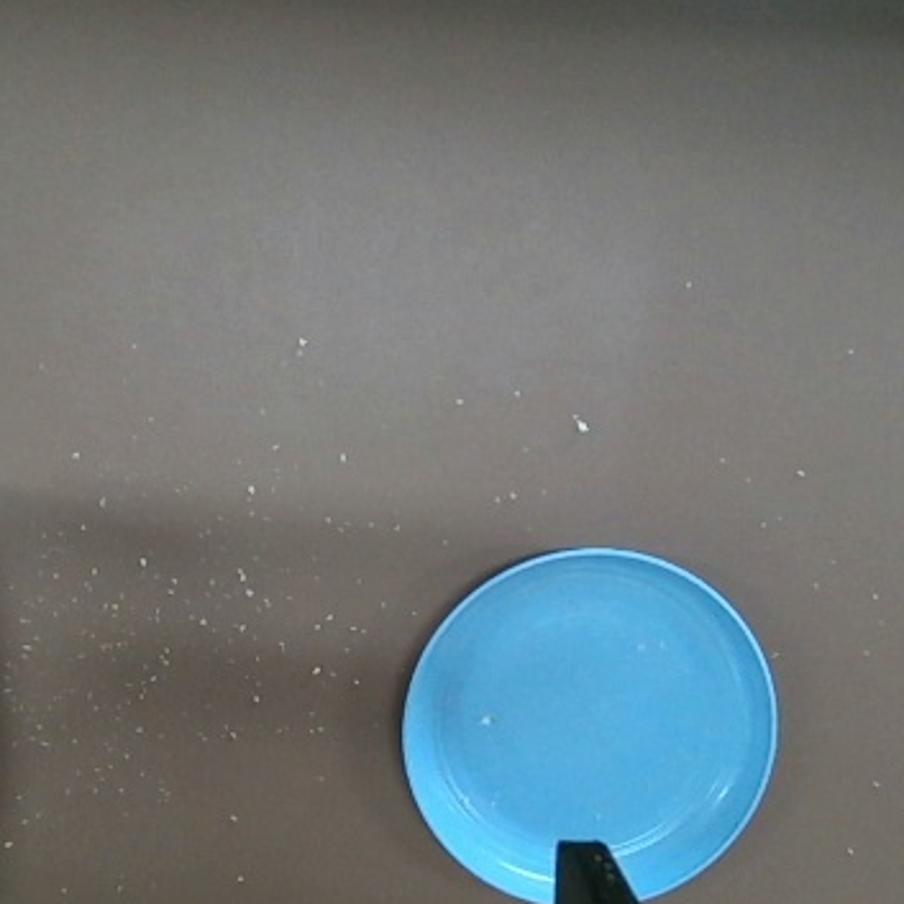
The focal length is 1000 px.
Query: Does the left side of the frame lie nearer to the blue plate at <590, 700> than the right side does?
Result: No.
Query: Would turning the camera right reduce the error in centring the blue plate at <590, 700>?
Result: Yes.
